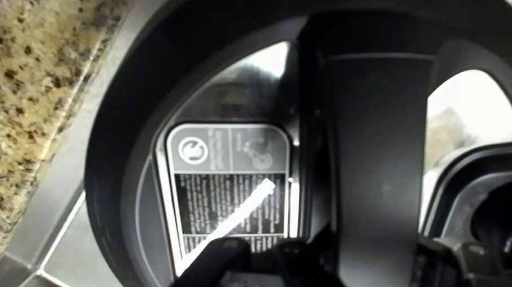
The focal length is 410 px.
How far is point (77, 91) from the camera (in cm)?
29.9
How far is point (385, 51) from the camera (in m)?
0.123
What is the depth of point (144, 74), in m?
0.147
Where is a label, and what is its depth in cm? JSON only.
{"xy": [228, 158], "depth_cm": 16.3}
